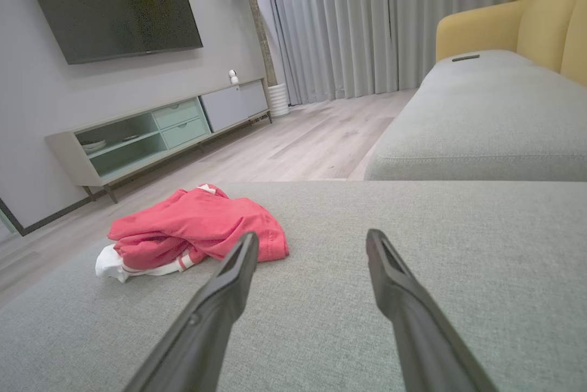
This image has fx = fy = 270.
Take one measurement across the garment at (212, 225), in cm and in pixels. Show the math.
Real size ~ 20.9 cm
Edge pixels: (111, 240), (273, 217)
Size in the image = sqrt((273 - 111)**2 + (240 - 217)**2) = 164 px
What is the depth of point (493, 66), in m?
1.193
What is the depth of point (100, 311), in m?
0.280
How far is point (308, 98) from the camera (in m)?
3.925
